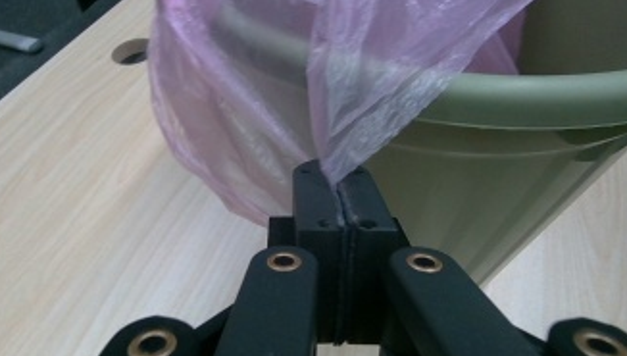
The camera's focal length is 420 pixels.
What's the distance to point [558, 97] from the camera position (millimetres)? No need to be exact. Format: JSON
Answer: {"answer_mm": 83}
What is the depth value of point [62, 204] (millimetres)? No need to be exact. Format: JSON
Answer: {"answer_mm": 316}
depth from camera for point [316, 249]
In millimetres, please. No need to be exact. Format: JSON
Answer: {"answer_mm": 79}
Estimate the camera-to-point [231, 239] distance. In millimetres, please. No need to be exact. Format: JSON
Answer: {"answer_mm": 296}
